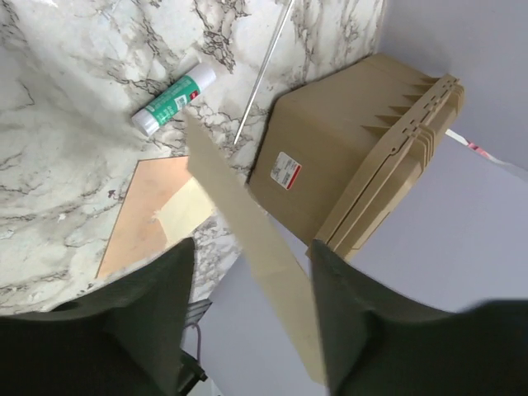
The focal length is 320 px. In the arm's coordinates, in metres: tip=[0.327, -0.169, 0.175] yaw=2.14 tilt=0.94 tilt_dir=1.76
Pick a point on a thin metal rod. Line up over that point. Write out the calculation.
Thin metal rod: pixel (265, 62)
Where the gripper would land: (38, 78)
Offset right in the picture ≈ 0.205 m
Offset up in the picture ≈ -0.142 m (measured in the arm's xy plane; from this camera angle, the point appears above the landing spot)
Picture right, in the arm's axes = (cos(yaw), sin(yaw)) = (cos(2.14), sin(2.14)) = (-0.539, 0.842)
Picture up, in the arm's axes = (-sin(yaw), cos(yaw)) = (-0.842, -0.539)
Move = offset right × picture right + offset up × picture up = 0.205 × (-0.539, 0.842) + (-0.142) × (-0.842, -0.539) = (0.009, 0.249) m
Goal = tip + move = (0.327, -0.169) + (0.009, 0.249) = (0.336, 0.080) m
Distance to move = √(0.009² + 0.249²) = 0.249 m
Lined up to begin with (within 0.02 m)? 0.249 ≥ 0.02, so no
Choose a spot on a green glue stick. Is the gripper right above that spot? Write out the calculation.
Green glue stick: pixel (162, 109)
Where the gripper would land: (38, 78)
Offset right in the picture ≈ 0.055 m
Offset up in the picture ≈ -0.068 m
Picture right, in the arm's axes = (cos(yaw), sin(yaw)) = (cos(2.14), sin(2.14)) = (-0.539, 0.842)
Picture up, in the arm's axes = (-sin(yaw), cos(yaw)) = (-0.842, -0.539)
Move = offset right × picture right + offset up × picture up = 0.055 × (-0.539, 0.842) + (-0.068) × (-0.842, -0.539) = (0.028, 0.083) m
Goal = tip + move = (0.327, -0.169) + (0.028, 0.083) = (0.355, -0.086) m
Distance to move = √(0.028² + 0.083²) = 0.088 m
Lined up (within 0.02 m)? 0.088 ≥ 0.02, so no
